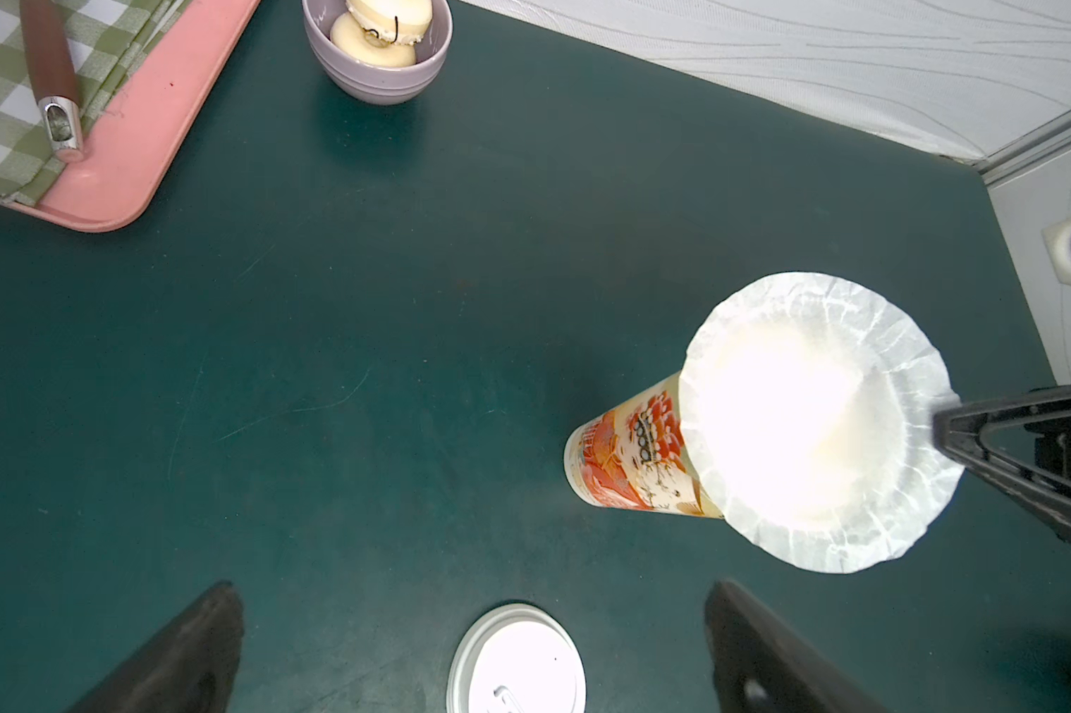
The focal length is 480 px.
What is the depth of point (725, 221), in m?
0.480
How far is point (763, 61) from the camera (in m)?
0.523
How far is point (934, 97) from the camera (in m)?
0.558
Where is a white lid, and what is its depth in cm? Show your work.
Position in the image: (514, 687)
Endpoints: (450, 676), (584, 709)
Size in the image = √((584 − 450)² + (709 − 676)²) = 138 px
Actual size ≈ 8.8 cm
Distance = focal length × actual size / size in the image = 480 × 8.8 / 138 = 30.6 cm
